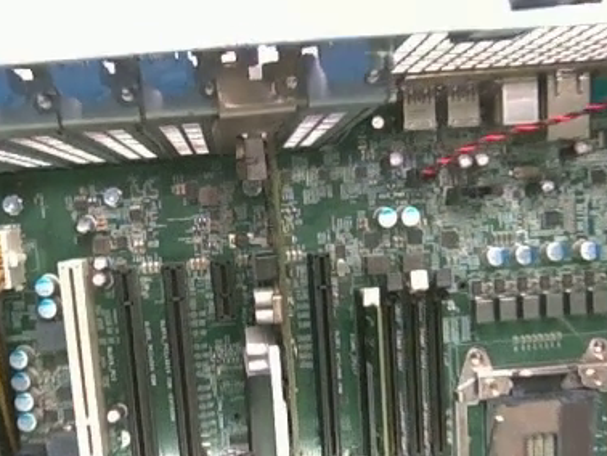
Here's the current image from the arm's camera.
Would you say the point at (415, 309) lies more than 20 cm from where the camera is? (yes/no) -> yes
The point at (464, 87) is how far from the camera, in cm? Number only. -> 26.1
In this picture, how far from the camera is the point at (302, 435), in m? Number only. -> 0.271
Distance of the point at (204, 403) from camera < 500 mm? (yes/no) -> yes
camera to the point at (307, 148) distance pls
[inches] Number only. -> 10.5
